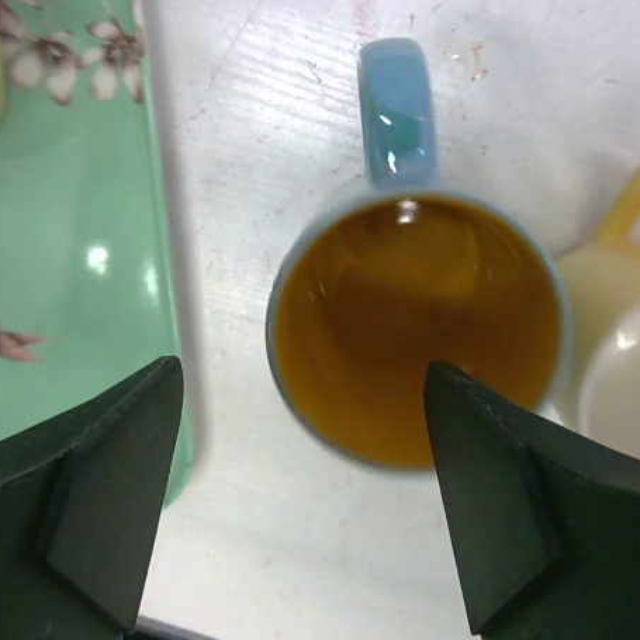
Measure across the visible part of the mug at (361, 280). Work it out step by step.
True span ≈ 7.0 cm
Endpoints: (265, 340), (487, 204)
Apparent span = √((487 - 265)² + (340 - 204)²) = 260 px
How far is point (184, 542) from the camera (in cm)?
31.5
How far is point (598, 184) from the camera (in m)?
0.24
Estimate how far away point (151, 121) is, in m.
0.25
